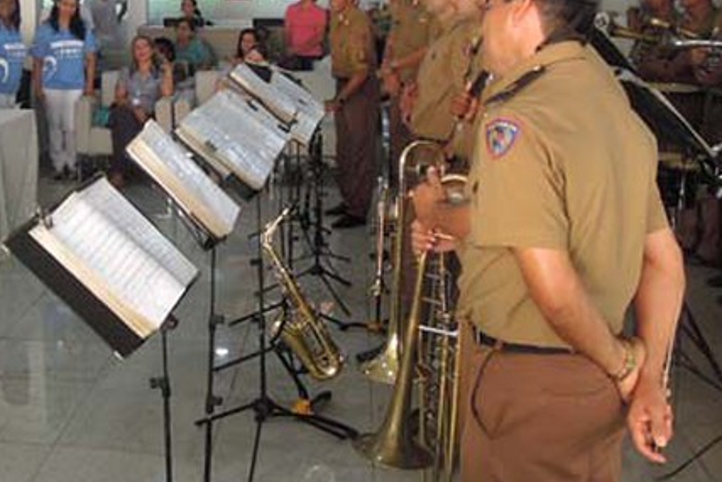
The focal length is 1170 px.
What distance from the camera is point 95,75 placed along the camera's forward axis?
8.90 metres

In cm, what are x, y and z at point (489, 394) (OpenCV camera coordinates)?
(23, 27, 208)

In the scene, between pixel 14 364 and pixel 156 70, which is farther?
pixel 156 70

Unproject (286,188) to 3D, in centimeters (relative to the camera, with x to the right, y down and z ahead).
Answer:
(-48, -34, 748)

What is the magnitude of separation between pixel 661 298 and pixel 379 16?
8434 mm

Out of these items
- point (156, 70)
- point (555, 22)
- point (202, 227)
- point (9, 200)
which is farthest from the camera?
point (156, 70)

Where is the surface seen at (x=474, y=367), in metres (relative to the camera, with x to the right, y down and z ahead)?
(0.21, 0.23, 2.13)

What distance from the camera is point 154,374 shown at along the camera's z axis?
4.45 m

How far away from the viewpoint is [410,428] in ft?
11.2

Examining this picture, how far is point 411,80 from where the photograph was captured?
6345 millimetres

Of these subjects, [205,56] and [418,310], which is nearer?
[418,310]

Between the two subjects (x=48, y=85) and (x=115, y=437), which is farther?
(x=48, y=85)

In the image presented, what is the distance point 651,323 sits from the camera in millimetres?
2073

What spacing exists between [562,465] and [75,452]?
2093mm

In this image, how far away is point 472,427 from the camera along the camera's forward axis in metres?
2.15

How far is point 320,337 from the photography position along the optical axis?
12.7ft

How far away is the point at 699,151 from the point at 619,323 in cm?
195

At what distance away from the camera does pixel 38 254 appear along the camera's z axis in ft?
7.47

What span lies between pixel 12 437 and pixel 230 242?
2987 millimetres

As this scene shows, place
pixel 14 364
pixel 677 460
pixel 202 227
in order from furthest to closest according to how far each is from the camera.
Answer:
pixel 14 364
pixel 677 460
pixel 202 227

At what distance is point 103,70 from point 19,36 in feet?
6.38

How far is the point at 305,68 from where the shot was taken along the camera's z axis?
9397mm

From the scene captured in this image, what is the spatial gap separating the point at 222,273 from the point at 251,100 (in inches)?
83.9
